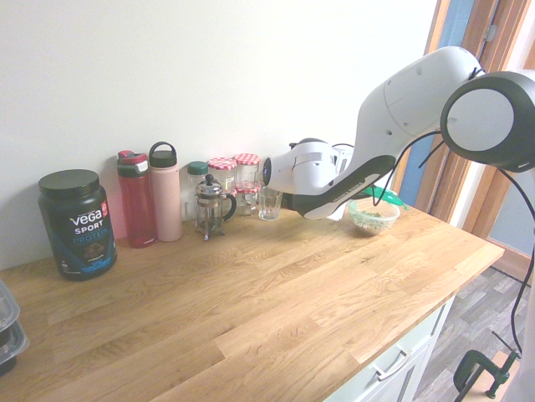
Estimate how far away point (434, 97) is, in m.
0.448
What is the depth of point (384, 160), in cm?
54.8
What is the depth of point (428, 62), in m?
0.447
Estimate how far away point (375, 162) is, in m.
0.550
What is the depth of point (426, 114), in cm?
46.9
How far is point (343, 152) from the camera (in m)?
0.832
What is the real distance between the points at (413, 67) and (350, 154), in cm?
38.9
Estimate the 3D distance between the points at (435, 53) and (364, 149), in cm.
16.9
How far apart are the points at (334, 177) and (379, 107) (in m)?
0.219
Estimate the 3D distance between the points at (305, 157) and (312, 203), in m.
0.107
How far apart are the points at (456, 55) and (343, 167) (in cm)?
44.1
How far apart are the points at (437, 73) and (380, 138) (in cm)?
12.4
